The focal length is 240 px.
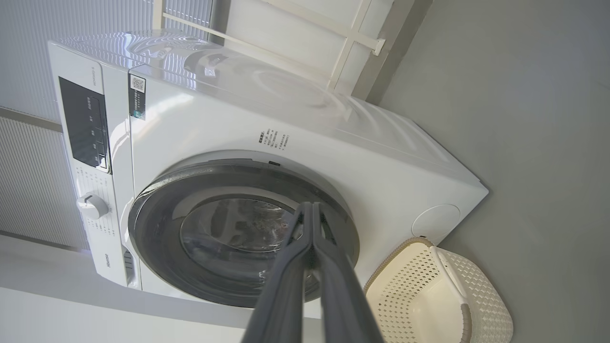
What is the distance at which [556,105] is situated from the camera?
404mm

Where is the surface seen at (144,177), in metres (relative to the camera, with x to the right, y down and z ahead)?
(-0.286, 0.012, 0.415)

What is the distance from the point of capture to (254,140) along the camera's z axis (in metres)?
0.38

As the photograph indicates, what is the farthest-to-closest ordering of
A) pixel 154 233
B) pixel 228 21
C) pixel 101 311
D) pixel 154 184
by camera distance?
1. pixel 101 311
2. pixel 228 21
3. pixel 154 233
4. pixel 154 184

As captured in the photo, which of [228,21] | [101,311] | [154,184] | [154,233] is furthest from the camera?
[101,311]

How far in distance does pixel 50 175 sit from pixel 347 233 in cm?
159.6

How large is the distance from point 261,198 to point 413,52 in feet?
2.99

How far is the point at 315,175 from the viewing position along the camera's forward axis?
410 millimetres

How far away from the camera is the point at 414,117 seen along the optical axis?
80.9cm

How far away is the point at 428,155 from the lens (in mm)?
495

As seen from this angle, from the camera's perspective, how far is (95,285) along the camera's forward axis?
51.77 inches

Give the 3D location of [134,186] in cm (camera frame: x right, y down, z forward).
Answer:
(-31.3, 2.8, 42.6)

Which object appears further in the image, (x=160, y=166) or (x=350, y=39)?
(x=350, y=39)

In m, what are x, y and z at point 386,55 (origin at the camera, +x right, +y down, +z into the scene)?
(0.353, -0.500, 1.006)

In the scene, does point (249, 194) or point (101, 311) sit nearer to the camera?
point (249, 194)

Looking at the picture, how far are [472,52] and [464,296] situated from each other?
64.1cm

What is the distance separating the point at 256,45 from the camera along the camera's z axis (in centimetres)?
98.3

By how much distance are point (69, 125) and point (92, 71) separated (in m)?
0.11

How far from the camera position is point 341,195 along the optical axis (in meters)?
0.43

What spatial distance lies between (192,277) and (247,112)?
1.409ft

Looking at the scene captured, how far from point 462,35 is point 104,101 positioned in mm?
915

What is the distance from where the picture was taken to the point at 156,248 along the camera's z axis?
1.540 feet

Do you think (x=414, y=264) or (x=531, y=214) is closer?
(x=531, y=214)
